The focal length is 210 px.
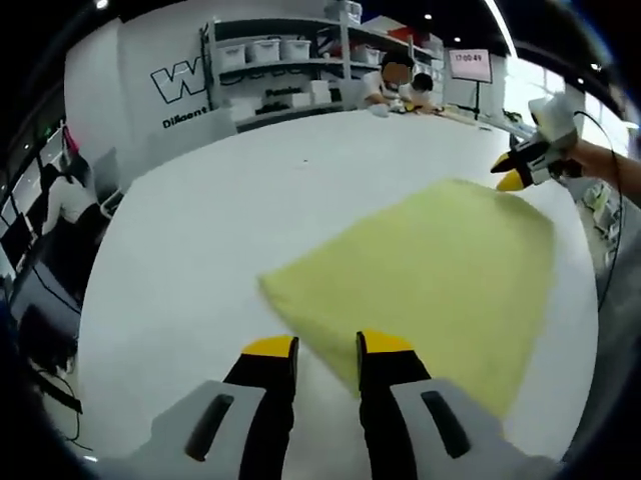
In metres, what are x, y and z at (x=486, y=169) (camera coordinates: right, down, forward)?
(0.384, -0.169, 0.378)

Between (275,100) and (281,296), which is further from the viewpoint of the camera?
(275,100)

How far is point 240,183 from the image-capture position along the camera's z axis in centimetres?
35.7

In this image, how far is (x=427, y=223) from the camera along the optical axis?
22.8 centimetres

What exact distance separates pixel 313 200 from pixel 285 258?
111 mm

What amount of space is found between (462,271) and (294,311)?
0.159m

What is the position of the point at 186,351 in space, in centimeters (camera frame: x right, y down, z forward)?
(-11.4, 9.1, 12.9)

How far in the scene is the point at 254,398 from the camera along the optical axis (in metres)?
0.054

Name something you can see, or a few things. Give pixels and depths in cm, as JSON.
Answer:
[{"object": "yellow garment", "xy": [441, 271], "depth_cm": 17.6}, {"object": "white table", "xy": [190, 260], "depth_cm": 21.1}]

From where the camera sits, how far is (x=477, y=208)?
0.250 meters

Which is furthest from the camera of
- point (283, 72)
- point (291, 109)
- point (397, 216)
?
point (283, 72)

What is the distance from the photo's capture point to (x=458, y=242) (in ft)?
0.665

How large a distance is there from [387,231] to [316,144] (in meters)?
0.377

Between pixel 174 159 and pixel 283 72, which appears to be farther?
pixel 283 72

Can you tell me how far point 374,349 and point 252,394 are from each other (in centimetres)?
5.8

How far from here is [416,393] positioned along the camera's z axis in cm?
5.3

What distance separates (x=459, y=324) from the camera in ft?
0.439

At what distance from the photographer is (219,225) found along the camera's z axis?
25.8cm
